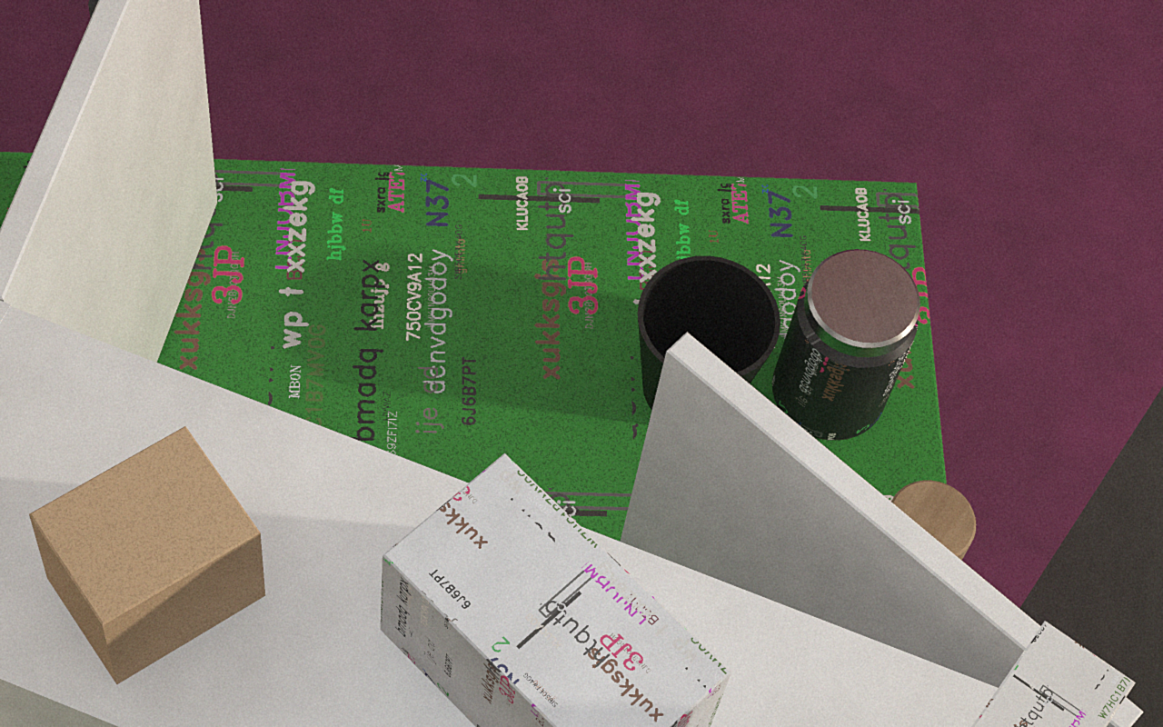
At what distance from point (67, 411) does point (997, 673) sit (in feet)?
1.379

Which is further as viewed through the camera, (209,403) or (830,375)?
(830,375)

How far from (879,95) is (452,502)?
5.294 ft

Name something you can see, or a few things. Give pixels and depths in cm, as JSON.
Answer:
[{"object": "jar", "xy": [846, 343], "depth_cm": 129.3}, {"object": "cup", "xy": [709, 314], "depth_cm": 138.4}]

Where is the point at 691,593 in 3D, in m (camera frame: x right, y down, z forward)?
(0.047, 0.098, 0.997)

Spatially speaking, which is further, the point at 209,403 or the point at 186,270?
the point at 186,270

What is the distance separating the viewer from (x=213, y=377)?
1.377m

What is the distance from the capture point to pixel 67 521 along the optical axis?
0.918 metres

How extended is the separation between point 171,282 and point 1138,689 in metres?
0.847

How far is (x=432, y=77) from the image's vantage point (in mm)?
2420

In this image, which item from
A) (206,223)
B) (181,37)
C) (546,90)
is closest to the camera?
(181,37)

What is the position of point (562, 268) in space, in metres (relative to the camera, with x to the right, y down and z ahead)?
(-0.011, -0.058, 1.433)

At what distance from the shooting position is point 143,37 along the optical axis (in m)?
1.161

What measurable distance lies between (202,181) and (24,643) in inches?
18.50

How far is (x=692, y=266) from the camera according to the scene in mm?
1348

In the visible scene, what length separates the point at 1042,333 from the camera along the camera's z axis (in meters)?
2.335

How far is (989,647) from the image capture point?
40.10 inches

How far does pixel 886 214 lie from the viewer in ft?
4.831
